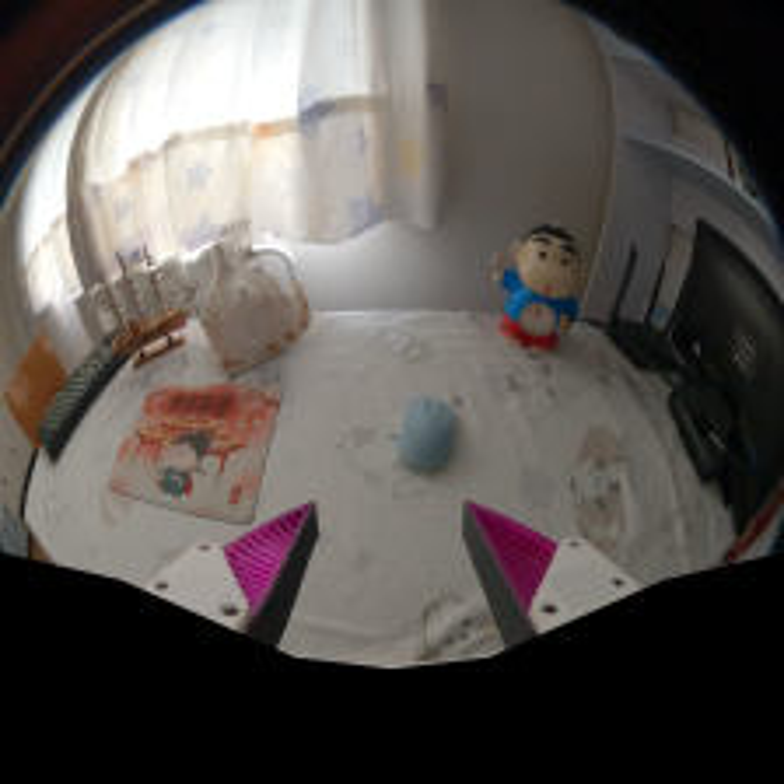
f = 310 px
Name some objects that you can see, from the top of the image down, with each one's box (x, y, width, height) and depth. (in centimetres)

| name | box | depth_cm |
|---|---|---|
| cartoon boy figurine | [494, 224, 87, 126] | 44.6 |
| black router | [606, 245, 76, 126] | 48.5 |
| wooden model ship | [105, 248, 95, 120] | 41.5 |
| red mouse pad | [108, 385, 172, 137] | 33.3 |
| light blue computer mouse | [399, 396, 56, 76] | 34.0 |
| cartoon boy figurine | [158, 430, 52, 67] | 32.7 |

